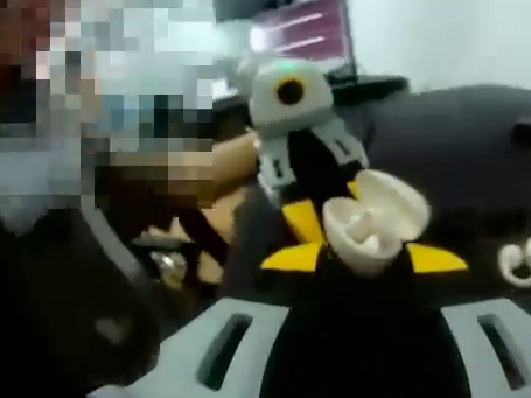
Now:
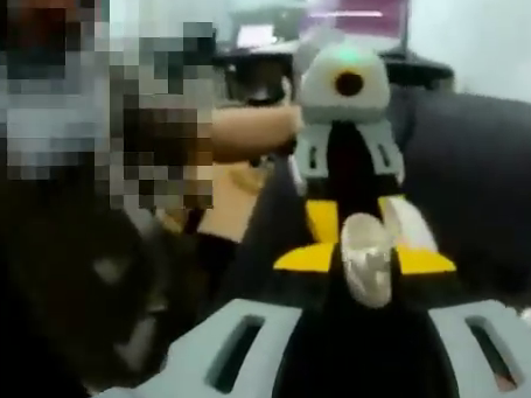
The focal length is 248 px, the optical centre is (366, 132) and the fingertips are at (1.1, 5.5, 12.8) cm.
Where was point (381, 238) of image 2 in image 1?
[360, 209]
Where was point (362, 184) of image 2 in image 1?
[330, 179]
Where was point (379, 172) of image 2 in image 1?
[342, 162]
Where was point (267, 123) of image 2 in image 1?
[231, 153]
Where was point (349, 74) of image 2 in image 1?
[288, 82]
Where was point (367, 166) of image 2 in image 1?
[330, 161]
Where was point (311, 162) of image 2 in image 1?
[277, 173]
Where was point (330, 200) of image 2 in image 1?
[304, 199]
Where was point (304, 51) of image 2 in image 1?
[244, 76]
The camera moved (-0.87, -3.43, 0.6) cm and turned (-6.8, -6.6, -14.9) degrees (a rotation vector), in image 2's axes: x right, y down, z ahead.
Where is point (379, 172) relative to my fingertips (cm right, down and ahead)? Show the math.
In image 1: (342, 162)
Lens distortion: small
Without the rotation = (342, 162) rotated by (6.8, 6.6, 14.9) degrees = (367, 129)
Parallax in y = 129 - 172 = -43 px
Pixels from centre = 129 - 132 = -3 px
Depth = (focal length * move down - pixels from centre * move ahead) / parallax = (248 * (-3.43) - (-3) * 0.6) / (-43) = (-850.64 - (-1.8)) / (-43) = -848.84 / (-43) = 19.7 cm
Right of the camera = (x - centre x) * depth / focal length = (379 - 366) * 19.7 / 248 = 1.0 cm
Down from the camera = (y - centre y) * depth / focal length = (172 - 132) * 19.7 / 248 = 3.2 cm
Offset = (right, down, depth) - fingertips = (1.0, 3.2, 19.7) - (1.1, 5.5, 12.8) = (-0.1, -2.3, 6.9) cm
Between the fingers? no
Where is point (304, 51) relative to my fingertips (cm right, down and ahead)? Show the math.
In image 1: (244, 76)
Lens distortion: too large to triangulate
Depth by eye ≈ 20.8 cm
Right of the camera ≈ -5.6 cm
Down from the camera ≈ -7.2 cm
Offset = (right, down, depth) - fingertips = (-5.6, -7.2, 20.8) - (1.1, 5.5, 12.8) = (-6.7, -12.7, 8.0) cm
Between the fingers? no
